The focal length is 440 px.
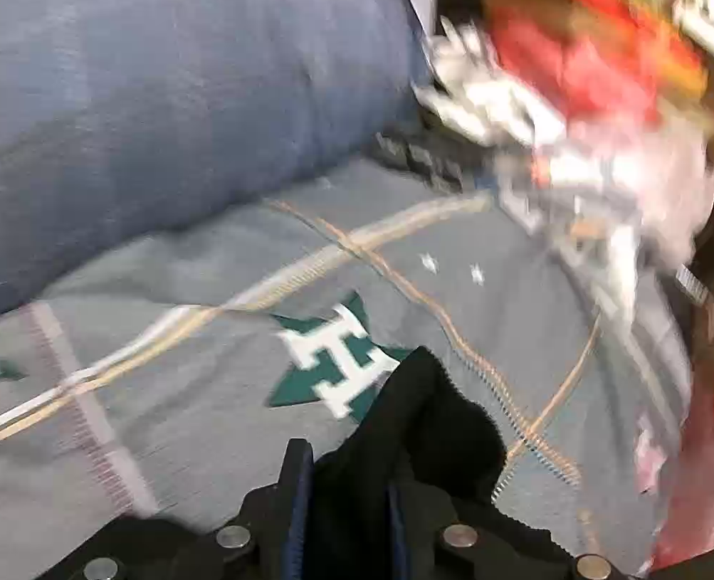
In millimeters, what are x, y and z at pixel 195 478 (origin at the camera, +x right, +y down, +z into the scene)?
(-81, 93, 194)

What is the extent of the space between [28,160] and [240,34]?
183 mm

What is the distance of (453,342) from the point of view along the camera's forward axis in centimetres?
30.4

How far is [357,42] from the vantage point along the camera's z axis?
1.289 ft

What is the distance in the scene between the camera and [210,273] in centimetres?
29.6

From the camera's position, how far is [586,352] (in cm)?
35.0

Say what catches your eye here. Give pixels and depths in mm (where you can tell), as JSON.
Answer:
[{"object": "grey bedspread", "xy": [177, 428], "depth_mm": 208}, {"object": "black pants", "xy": [418, 428]}, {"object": "large blue plaid pillow", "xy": [64, 74], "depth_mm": 203}]

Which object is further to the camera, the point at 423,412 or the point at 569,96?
the point at 569,96

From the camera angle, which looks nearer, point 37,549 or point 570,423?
point 37,549

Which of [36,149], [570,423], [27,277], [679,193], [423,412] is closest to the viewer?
[423,412]

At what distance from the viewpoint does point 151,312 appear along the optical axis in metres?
0.26

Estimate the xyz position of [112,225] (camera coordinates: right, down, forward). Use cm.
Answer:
(-17.8, -5.1, 28.3)

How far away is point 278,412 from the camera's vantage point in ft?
0.76

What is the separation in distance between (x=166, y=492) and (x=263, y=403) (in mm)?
74

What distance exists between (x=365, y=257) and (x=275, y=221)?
3.46 inches

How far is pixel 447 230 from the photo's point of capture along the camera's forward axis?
40.6 cm

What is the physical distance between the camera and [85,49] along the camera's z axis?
206 millimetres

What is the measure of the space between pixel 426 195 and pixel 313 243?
162 mm
